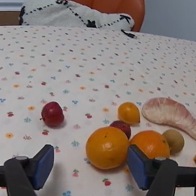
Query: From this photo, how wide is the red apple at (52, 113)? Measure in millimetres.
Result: Around 23 millimetres, I'd say.
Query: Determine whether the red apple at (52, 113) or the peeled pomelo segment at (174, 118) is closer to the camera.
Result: The red apple is closest.
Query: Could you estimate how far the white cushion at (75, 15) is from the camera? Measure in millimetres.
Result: I'd estimate 806 millimetres.
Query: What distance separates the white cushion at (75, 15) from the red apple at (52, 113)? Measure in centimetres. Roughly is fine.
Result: Estimated: 69 centimetres.
